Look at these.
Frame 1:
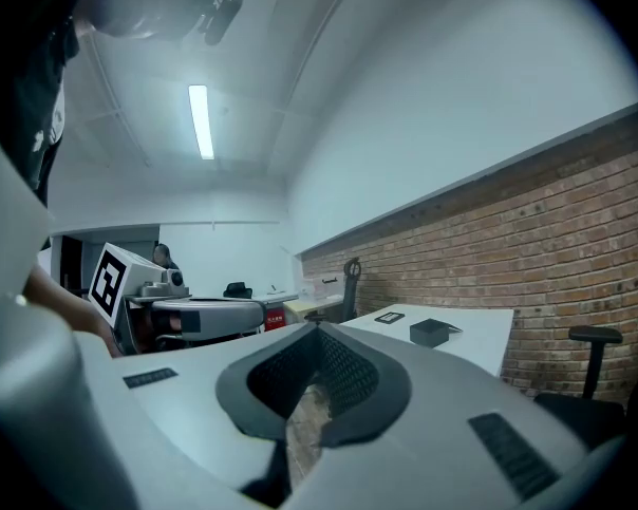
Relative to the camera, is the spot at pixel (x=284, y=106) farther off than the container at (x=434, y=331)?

yes

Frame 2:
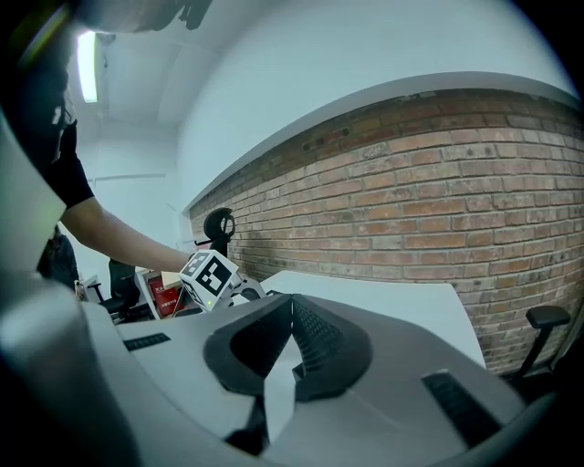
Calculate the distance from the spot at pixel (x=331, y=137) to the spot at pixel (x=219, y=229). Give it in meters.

0.70 m

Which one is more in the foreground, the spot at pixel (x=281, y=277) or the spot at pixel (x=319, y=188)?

the spot at pixel (x=319, y=188)

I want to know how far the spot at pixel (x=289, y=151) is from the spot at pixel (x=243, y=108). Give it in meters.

0.40 m

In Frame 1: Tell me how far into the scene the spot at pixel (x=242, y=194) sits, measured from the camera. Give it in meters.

2.78 m

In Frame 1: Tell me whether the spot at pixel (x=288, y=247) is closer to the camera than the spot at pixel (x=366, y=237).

no

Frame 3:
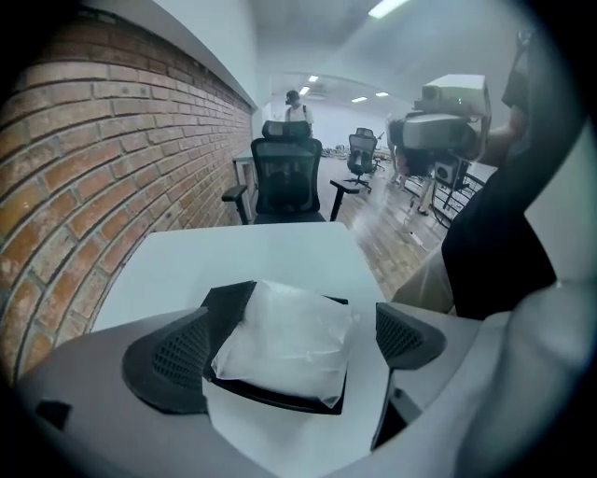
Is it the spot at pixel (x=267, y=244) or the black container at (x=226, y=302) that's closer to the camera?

the black container at (x=226, y=302)

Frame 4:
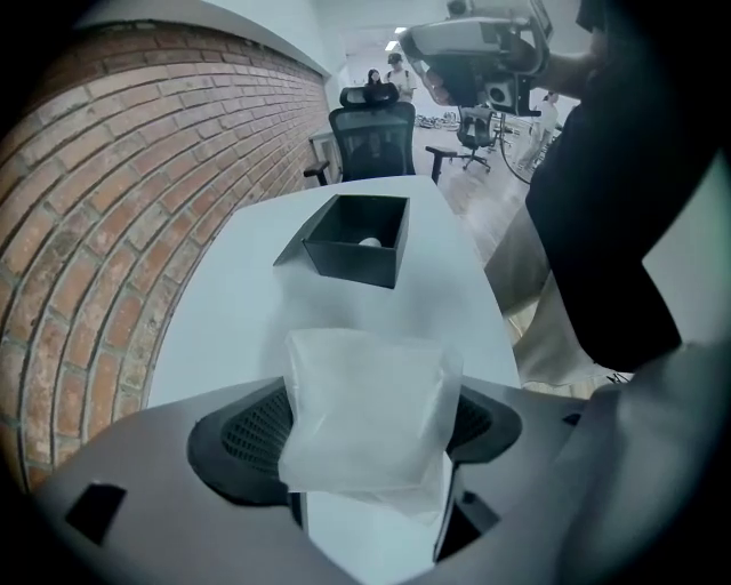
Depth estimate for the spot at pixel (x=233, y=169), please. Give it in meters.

0.43 m

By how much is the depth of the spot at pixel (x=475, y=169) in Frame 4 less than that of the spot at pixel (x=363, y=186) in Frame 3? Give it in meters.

0.86 m

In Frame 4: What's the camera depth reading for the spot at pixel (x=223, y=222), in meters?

0.42 m

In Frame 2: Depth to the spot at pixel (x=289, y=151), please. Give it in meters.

0.65 m

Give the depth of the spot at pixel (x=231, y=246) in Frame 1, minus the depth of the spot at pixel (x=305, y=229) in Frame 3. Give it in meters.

2.29 m

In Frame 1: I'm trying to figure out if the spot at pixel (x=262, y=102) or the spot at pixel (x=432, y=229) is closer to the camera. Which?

the spot at pixel (x=432, y=229)

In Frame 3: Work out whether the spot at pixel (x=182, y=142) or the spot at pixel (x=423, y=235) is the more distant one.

the spot at pixel (x=423, y=235)

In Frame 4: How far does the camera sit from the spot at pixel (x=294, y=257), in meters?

0.28 m

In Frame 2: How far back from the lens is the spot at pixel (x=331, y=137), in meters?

0.51 m

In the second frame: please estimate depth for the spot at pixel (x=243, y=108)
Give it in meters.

0.62 m

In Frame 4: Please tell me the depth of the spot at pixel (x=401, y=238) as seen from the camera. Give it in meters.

0.19 m

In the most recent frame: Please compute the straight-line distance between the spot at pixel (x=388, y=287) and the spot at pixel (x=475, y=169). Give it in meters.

3.09 m

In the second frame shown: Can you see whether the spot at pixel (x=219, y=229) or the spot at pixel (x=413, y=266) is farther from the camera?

the spot at pixel (x=219, y=229)

